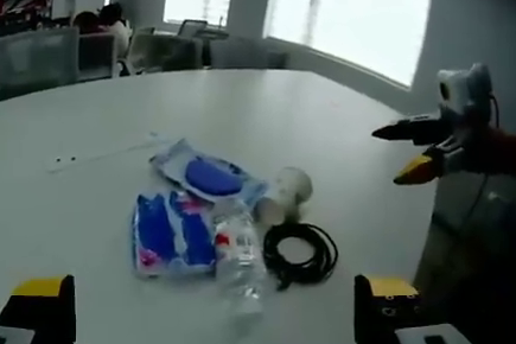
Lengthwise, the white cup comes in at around 10.1 centimeters.
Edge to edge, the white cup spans 5.8 centimeters.
